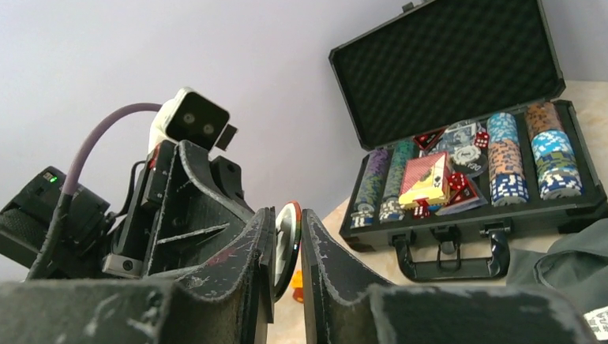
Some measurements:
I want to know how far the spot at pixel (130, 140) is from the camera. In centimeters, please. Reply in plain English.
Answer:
The depth of the spot at pixel (130, 140) is 58.3 cm.
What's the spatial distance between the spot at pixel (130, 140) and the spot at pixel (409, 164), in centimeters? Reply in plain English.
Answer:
As the crow flies, the spot at pixel (130, 140) to the spot at pixel (409, 164) is 47.2 cm.
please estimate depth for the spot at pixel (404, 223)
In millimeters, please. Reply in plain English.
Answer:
The camera sees the spot at pixel (404, 223) at a depth of 483 mm.
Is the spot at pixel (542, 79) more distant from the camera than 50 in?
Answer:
Nope.
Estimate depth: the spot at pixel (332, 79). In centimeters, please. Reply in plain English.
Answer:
The spot at pixel (332, 79) sits 68.3 cm from the camera.
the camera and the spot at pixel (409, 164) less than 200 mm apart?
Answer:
Nope.
